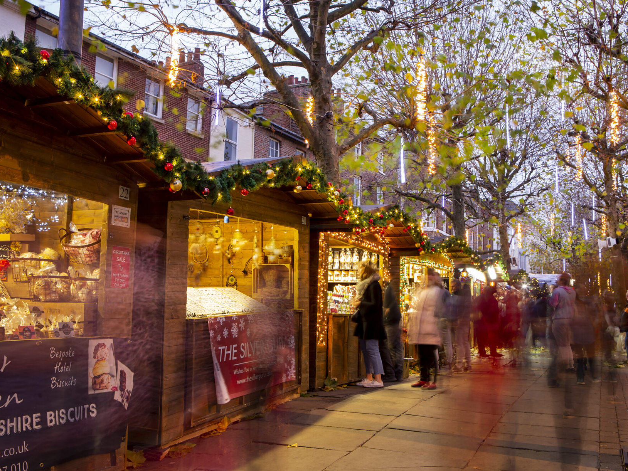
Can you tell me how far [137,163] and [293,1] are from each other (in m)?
7.00

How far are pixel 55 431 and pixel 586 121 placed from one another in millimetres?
19053

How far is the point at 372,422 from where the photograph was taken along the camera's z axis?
644 centimetres

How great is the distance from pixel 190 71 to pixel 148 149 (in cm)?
533

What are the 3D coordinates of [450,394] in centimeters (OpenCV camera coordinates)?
(214, 249, 850)

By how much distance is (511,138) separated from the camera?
23063 millimetres

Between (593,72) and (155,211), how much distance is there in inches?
496

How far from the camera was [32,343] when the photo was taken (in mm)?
3812

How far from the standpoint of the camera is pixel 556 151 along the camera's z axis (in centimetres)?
2201

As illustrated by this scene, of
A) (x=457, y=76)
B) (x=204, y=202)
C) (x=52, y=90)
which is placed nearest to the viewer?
(x=52, y=90)

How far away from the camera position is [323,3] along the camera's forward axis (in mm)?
10435

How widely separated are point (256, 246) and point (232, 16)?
4.40m

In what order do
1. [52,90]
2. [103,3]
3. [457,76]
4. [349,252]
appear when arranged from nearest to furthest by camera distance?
[52,90] → [103,3] → [349,252] → [457,76]

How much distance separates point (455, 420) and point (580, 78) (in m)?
10.8

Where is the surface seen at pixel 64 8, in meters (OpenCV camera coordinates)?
(-2.15, -1.95, 4.63)

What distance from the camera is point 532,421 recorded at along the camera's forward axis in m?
6.78

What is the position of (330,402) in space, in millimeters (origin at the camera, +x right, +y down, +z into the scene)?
(225, 2338, 7580)

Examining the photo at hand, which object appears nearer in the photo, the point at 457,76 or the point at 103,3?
the point at 103,3

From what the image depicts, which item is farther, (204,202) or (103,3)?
(103,3)

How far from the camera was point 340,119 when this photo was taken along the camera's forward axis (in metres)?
14.2

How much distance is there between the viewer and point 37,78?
359 cm

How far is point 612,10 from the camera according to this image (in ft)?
39.9

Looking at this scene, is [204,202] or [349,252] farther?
[349,252]
